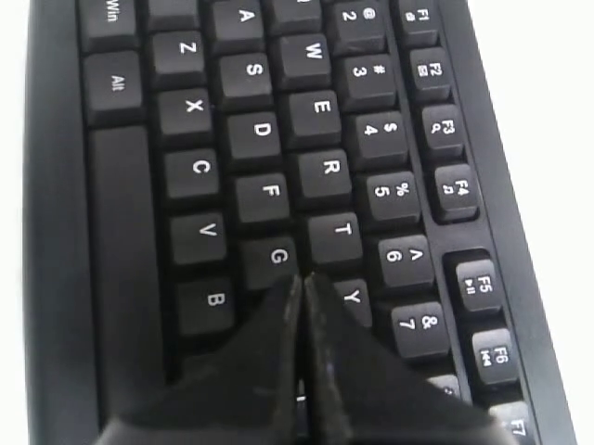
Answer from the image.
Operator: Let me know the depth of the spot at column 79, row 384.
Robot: Approx. 12.1 centimeters
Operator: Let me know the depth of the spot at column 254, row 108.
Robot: Approx. 13.8 centimeters
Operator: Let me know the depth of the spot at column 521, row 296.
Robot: Approx. 13.3 centimeters
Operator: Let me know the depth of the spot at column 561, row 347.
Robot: Approx. 14.9 centimeters
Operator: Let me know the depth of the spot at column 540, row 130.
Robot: Approx. 16.4 centimeters
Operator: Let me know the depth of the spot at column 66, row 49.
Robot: Approx. 14.1 centimeters
